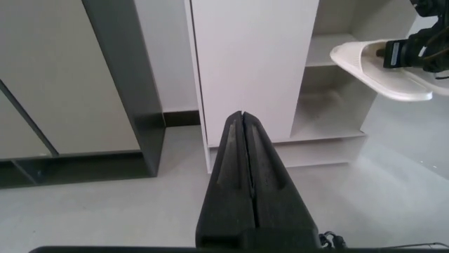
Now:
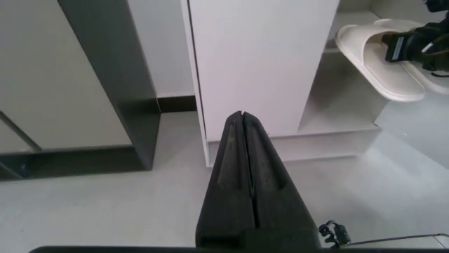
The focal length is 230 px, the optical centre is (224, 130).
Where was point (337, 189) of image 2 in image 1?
[331, 193]
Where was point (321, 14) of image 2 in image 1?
[300, 31]
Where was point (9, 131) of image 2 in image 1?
[34, 135]
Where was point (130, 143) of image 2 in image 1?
[138, 148]
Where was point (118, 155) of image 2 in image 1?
[126, 163]
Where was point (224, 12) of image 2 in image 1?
[221, 30]
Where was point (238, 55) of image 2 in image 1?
[233, 66]
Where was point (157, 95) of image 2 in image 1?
[163, 110]
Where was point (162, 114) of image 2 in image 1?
[167, 128]
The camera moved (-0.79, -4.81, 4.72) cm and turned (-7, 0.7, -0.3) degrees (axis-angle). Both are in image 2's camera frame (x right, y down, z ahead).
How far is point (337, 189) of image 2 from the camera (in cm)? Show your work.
In image 1: (331, 193)
Lens distortion: small
Without the rotation = (331, 193) rotated by (7, -0.7, 0.3) degrees = (325, 164)
Parallax in y = 164 - 189 = -25 px
Pixels from centre = 164 - 130 = 34 px
Depth = (focal length * move down - pixels from centre * move ahead) / parallax = (230 * (-4.81) - 34 * 4.72) / (-25) = (-1106.3 - 160.48) / (-25) = -1266.78 / (-25) = 50.7 cm
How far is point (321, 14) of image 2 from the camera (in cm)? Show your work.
In image 1: (300, 31)
Lens distortion: small
Without the rotation = (300, 31) rotated by (7, -0.7, 0.3) degrees = (302, -3)
Parallax in x = 302 - 321 = -19 px
Pixels from centre = 302 - 224 = 78 px
Depth = (focal length * move right - pixels from centre * move ahead) / parallax = (230 * (-0.79) - 78 * 4.72) / (-19) = (-181.7 - 368.16) / (-19) = -549.86 / (-19) = 28.9 cm
